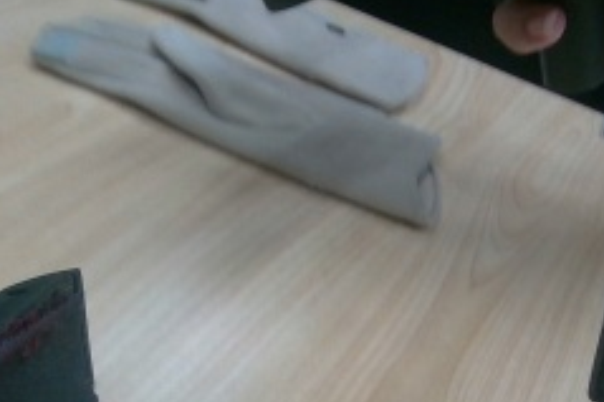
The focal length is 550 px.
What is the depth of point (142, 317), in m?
0.201
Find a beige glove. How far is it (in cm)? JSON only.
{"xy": [261, 115], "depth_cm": 30.8}
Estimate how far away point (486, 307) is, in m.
0.235
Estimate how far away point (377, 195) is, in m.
0.274
